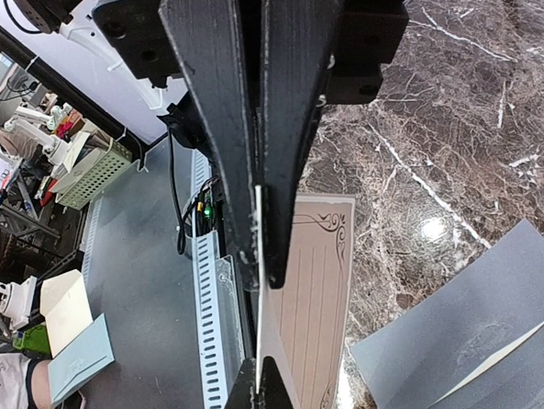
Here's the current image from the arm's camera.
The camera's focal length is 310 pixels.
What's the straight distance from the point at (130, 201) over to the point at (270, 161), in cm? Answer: Approx. 66.2cm.
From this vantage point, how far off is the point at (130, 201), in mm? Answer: Approx. 653mm.
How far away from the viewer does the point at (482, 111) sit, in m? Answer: Approx. 0.319m.
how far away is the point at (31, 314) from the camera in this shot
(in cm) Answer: Approx. 66.5cm.
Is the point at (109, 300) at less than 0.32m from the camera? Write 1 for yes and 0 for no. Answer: 0
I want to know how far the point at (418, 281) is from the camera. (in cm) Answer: Approx. 27.8cm.
